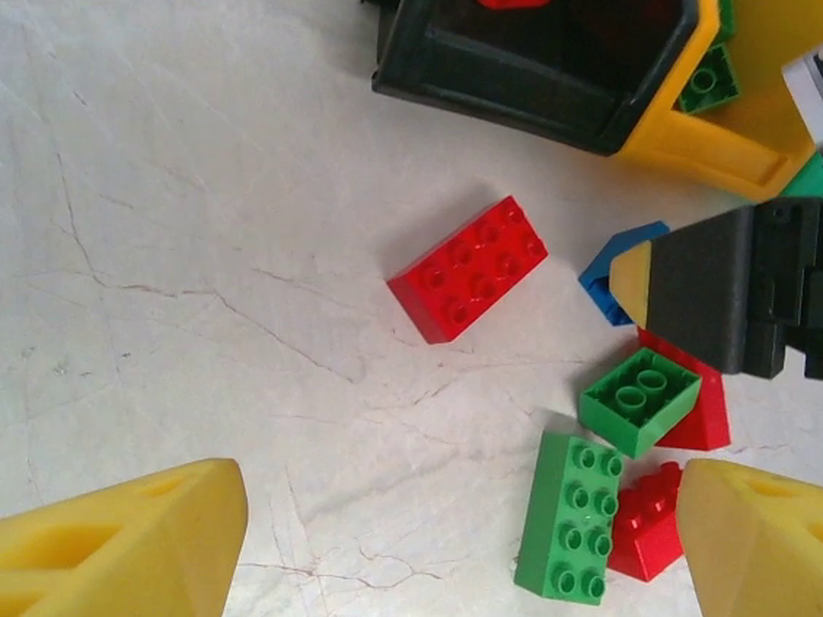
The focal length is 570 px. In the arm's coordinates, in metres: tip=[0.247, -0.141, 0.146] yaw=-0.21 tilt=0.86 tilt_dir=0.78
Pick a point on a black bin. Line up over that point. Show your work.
Black bin: at (510, 77)
Spot straight below the gripper: (264, 451)
Error right in the picture ≈ 0.074 m
Error up in the picture ≈ 0.142 m
Picture right, in the arm's axes = (cos(yaw), sin(yaw)) = (cos(-0.21), sin(-0.21)) = (0.978, -0.208)
Picture up, in the arm's axes = (-sin(yaw), cos(yaw)) = (0.208, 0.978)
Move = error right × picture right + error up × picture up = 0.074 × (0.978, -0.208) + 0.142 × (0.208, 0.978) = (0.102, 0.123) m
New position = tip + move = (0.247, -0.141) + (0.102, 0.123) = (0.349, -0.018) m
Distance to move = √(0.102² + 0.123²) = 0.160 m
Lined up before moving (within 0.02 m)? 0.160 ≥ 0.02, so no
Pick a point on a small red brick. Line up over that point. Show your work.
Small red brick: at (647, 524)
Spot straight below the gripper: (264, 451)
Error right in the picture ≈ 0.153 m
Error up in the picture ≈ -0.035 m
Picture right, in the arm's axes = (cos(yaw), sin(yaw)) = (cos(-0.21), sin(-0.21)) = (0.978, -0.208)
Picture up, in the arm's axes = (-sin(yaw), cos(yaw)) = (0.208, 0.978)
Move = error right × picture right + error up × picture up = 0.153 × (0.978, -0.208) + (-0.035) × (0.208, 0.978) = (0.142, -0.066) m
New position = tip + move = (0.247, -0.141) + (0.142, -0.066) = (0.389, -0.207) m
Distance to move = √(0.142² + (-0.066)²) = 0.157 m
Lined up before moving (within 0.02 m)? 0.157 ≥ 0.02, so no
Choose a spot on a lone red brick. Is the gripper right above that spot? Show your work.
Lone red brick: at (466, 268)
Spot straight below the gripper: (264, 451)
Error right in the picture ≈ 0.066 m
Error up in the picture ≈ 0.067 m
Picture right, in the arm's axes = (cos(yaw), sin(yaw)) = (cos(-0.21), sin(-0.21)) = (0.978, -0.208)
Picture up, in the arm's axes = (-sin(yaw), cos(yaw)) = (0.208, 0.978)
Move = error right × picture right + error up × picture up = 0.066 × (0.978, -0.208) + 0.067 × (0.208, 0.978) = (0.078, 0.052) m
New position = tip + move = (0.247, -0.141) + (0.078, 0.052) = (0.325, -0.089) m
Distance to move = √(0.078² + 0.052²) = 0.094 m
Lined up (within 0.02 m)? 0.094 ≥ 0.02, so no
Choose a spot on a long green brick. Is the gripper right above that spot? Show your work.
Long green brick: at (568, 517)
Spot straight below the gripper: (264, 451)
Error right in the picture ≈ 0.119 m
Error up in the picture ≈ -0.030 m
Picture right, in the arm's axes = (cos(yaw), sin(yaw)) = (cos(-0.21), sin(-0.21)) = (0.978, -0.208)
Picture up, in the arm's axes = (-sin(yaw), cos(yaw)) = (0.208, 0.978)
Move = error right × picture right + error up × picture up = 0.119 × (0.978, -0.208) + (-0.030) × (0.208, 0.978) = (0.110, -0.054) m
New position = tip + move = (0.247, -0.141) + (0.110, -0.054) = (0.357, -0.195) m
Distance to move = √(0.110² + (-0.054)²) = 0.123 m
Lined up (within 0.02 m)? 0.123 ≥ 0.02, so no
